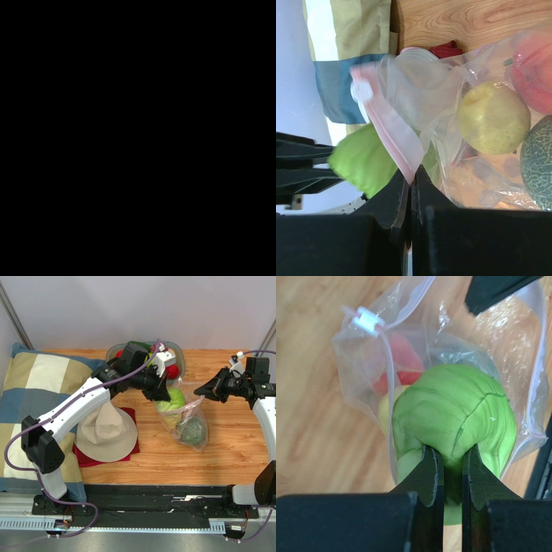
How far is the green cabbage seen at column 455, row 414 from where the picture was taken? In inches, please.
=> around 4.5 in
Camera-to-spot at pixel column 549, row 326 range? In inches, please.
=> around 18.3 in
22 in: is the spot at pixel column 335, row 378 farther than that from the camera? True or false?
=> false
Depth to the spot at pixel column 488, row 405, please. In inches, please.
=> around 4.9 in
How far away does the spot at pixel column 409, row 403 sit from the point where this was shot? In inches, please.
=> around 5.1 in
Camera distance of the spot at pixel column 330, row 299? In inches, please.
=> around 16.2 in
